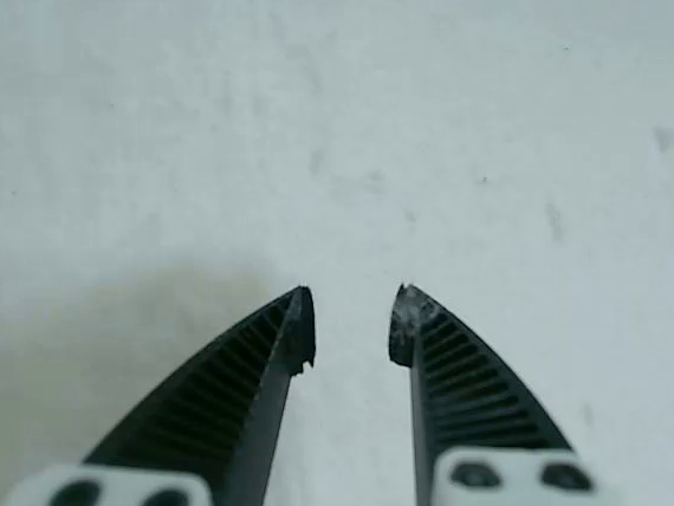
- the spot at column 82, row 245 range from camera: 15.4 cm
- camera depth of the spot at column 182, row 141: 16.9 cm
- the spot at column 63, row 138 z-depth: 15.9 cm
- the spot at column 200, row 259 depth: 16.5 cm
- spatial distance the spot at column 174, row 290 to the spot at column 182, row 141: 4.7 cm
